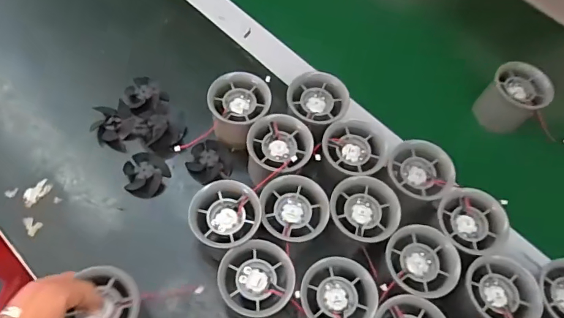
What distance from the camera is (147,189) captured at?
0.396 m

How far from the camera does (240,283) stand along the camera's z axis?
32.9 centimetres

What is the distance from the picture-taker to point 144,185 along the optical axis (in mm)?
391

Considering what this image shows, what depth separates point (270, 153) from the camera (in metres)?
0.384

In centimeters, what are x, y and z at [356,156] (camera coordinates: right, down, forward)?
(6.5, -0.2, 39.1)

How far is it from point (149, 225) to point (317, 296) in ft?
1.324

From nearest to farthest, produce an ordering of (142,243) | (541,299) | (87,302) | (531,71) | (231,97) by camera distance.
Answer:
1. (87,302)
2. (541,299)
3. (231,97)
4. (531,71)
5. (142,243)

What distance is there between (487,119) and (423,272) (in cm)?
21.9

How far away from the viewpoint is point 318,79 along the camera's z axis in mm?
410

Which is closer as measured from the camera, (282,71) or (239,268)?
(239,268)

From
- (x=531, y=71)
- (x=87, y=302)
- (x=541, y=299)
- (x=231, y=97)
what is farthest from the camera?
(x=531, y=71)

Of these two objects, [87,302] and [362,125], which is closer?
[87,302]

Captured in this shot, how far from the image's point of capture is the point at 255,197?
34.2cm

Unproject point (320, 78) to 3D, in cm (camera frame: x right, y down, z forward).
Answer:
(3.5, -7.4, 41.0)

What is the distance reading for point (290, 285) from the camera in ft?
1.059

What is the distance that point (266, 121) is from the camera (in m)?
0.383

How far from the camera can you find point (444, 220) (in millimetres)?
367

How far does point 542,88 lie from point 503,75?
38mm

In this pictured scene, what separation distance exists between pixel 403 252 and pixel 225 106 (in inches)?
7.82

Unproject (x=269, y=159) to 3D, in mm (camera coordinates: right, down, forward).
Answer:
(-11, 1, 380)

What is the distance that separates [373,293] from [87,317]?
0.209 meters

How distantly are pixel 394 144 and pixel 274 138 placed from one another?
0.342ft
